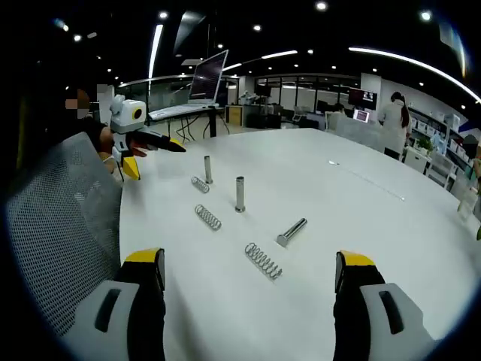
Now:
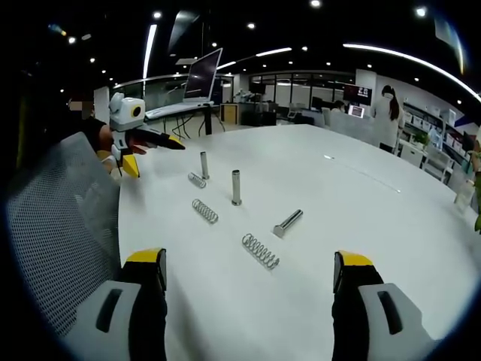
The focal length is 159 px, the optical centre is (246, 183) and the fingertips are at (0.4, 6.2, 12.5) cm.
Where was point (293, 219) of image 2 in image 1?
[297, 228]
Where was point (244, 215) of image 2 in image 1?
[247, 222]
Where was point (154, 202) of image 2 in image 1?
[155, 205]
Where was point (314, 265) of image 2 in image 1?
[317, 275]
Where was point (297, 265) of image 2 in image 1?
[299, 274]
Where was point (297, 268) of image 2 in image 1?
[300, 277]
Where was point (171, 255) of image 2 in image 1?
[171, 257]
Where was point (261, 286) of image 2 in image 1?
[263, 295]
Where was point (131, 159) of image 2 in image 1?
[131, 161]
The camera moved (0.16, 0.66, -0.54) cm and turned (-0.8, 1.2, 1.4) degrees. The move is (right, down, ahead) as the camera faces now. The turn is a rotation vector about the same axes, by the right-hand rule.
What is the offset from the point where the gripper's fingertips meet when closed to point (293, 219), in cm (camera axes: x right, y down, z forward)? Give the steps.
In image 1: (297, 228)
Lens distortion: small
With the camera's turn undone = (297, 228) rotated by (0.8, -1.2, -1.4) degrees = (294, 224)
Shift in y = 224 − 219 = 5 px, too small to triangulate
Depth ≈ 21.9 cm
Right of the camera ≈ 6.8 cm
Down from the camera ≈ 5.2 cm
From the fingertips = (right, down, depth) − fingertips = (6.8, 5.2, 21.9) − (0.4, 6.2, 12.5) = (6.4, -1.0, 9.4) cm
Between the fingers? no
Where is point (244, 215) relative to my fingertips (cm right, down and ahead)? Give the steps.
In image 1: (247, 222)
Lens distortion: small
With the camera's turn undone = (247, 222) rotated by (0.8, -1.2, -1.4) degrees = (245, 220)
Shift in y = 220 − 215 = 5 px, too small to triangulate
Depth ≈ 23.9 cm
Right of the camera = (x − centre x) × depth ÷ focal length = (244 − 246) × 23.9 ÷ 159 = -0.3 cm
Down from the camera = (y − centre y) × depth ÷ focal length = (215 − 183) × 23.9 ÷ 159 = 4.8 cm
From the fingertips = (right, down, depth) − fingertips = (-0.3, 4.8, 23.9) − (0.4, 6.2, 12.5) = (-0.7, -1.4, 11.4) cm
Between the fingers? no
